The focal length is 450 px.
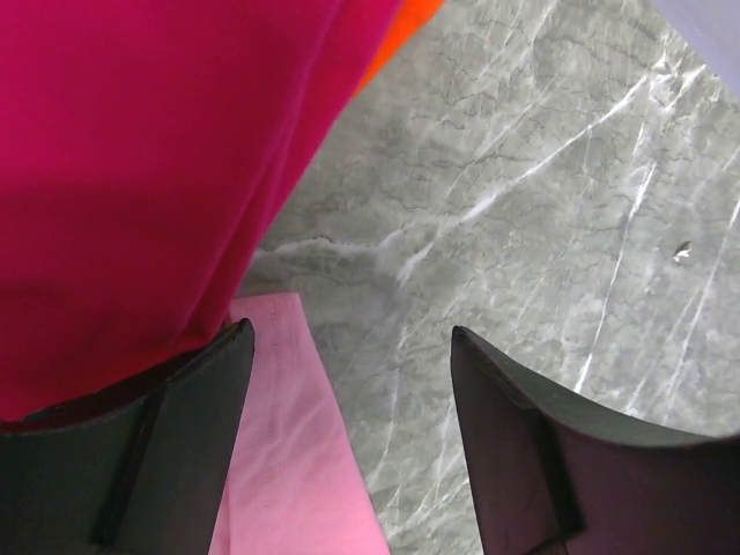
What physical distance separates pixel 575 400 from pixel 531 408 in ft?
0.04

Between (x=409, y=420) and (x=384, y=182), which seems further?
(x=409, y=420)

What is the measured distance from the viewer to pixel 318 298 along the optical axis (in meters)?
0.17

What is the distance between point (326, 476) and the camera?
199mm

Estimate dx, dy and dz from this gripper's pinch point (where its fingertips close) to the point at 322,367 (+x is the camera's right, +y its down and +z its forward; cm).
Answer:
(-1.3, 1.7, 3.4)

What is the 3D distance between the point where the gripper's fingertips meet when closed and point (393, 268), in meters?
0.05

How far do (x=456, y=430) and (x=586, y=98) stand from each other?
0.17 m

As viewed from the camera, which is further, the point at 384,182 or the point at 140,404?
the point at 384,182

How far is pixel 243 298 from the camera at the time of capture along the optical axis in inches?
6.37

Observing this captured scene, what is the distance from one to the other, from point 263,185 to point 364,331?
89 millimetres

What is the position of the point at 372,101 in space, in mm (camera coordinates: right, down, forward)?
(2, -65, 163)

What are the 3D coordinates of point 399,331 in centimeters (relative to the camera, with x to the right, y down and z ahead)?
(1.3, 2.2, 19.6)

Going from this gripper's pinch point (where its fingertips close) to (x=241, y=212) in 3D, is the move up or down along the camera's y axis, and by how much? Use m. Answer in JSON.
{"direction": "up", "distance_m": 0.035}

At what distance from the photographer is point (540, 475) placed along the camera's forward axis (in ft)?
0.23

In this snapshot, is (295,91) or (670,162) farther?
(670,162)

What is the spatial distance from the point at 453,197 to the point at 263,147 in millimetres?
100

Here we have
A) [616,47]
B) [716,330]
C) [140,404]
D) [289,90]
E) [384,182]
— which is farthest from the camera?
[716,330]

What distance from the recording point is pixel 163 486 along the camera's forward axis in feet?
0.28

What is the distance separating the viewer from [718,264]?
0.29m

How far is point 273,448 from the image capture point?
0.18m

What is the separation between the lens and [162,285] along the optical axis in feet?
0.38

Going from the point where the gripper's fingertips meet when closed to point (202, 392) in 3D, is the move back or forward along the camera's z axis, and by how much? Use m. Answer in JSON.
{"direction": "back", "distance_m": 0.043}

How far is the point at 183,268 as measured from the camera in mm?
116

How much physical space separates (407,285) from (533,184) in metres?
0.08

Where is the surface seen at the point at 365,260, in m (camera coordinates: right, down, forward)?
(-0.001, -0.008, 0.179)

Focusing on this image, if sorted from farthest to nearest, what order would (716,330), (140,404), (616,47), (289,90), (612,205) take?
(716,330) → (612,205) → (616,47) → (289,90) → (140,404)

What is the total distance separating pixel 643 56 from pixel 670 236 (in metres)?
0.10
